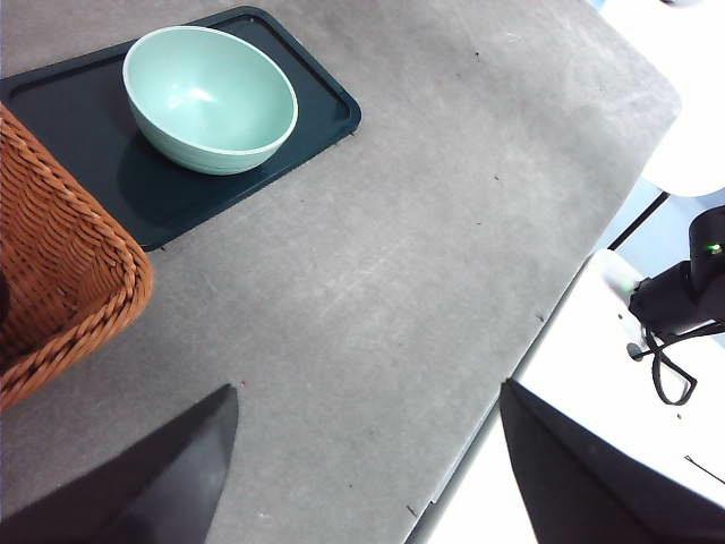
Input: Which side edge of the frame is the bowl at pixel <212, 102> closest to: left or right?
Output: Left.
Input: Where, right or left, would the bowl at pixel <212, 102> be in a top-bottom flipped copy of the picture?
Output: Left.
